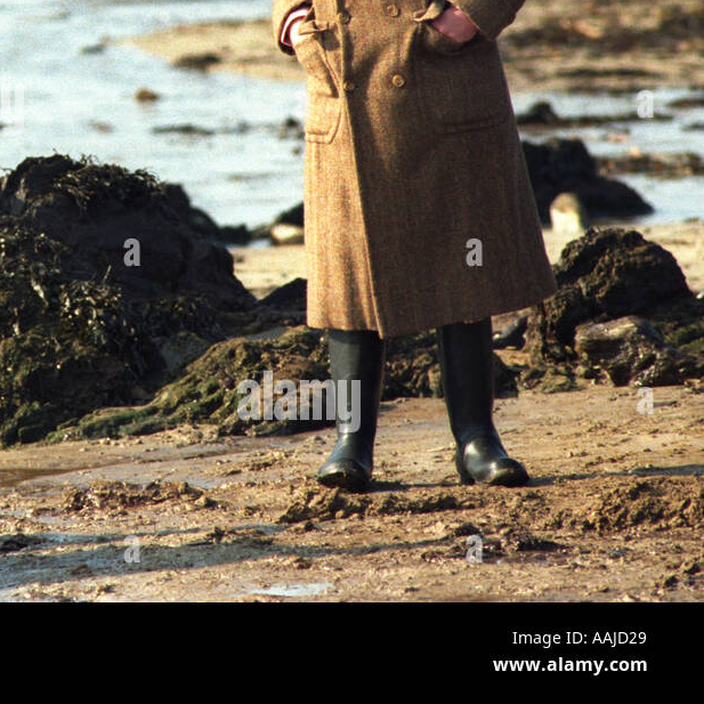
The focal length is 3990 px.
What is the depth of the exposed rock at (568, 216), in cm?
1901.6
